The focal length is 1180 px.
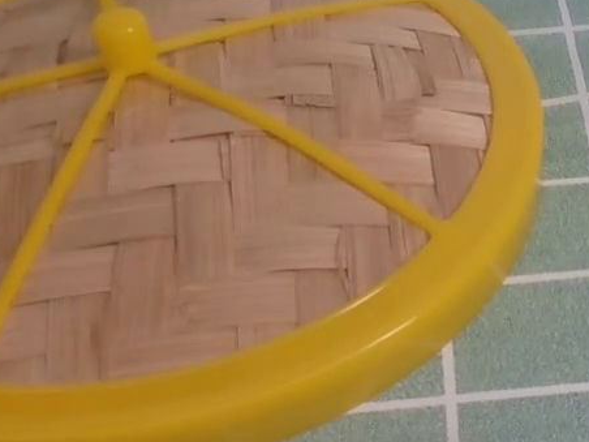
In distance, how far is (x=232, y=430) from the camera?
0.914 ft

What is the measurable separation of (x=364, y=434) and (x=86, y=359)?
0.07 metres

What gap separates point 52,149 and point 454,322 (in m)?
0.12

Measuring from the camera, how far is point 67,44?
1.196 feet

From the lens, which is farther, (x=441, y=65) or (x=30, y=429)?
(x=441, y=65)

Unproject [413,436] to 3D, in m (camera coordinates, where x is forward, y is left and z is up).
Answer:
(0.282, -0.028, -0.052)

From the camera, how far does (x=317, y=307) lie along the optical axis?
0.29 metres

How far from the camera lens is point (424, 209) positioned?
306 millimetres

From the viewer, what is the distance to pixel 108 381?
0.926 feet

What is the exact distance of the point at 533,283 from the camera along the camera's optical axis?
314 millimetres

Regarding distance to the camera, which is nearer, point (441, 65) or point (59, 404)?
point (59, 404)

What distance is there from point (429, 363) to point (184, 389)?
61 mm

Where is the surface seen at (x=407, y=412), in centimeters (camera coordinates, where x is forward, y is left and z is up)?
(28.8, -2.7, -4.7)

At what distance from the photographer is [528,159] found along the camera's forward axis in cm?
32.1

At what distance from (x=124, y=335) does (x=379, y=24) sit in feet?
0.43

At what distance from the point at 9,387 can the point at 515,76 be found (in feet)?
0.54

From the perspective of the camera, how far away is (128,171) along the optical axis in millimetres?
319

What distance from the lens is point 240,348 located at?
0.28 metres

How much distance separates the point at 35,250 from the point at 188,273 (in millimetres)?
39

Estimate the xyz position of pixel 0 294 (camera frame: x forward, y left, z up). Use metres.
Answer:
(0.303, 0.069, -0.018)
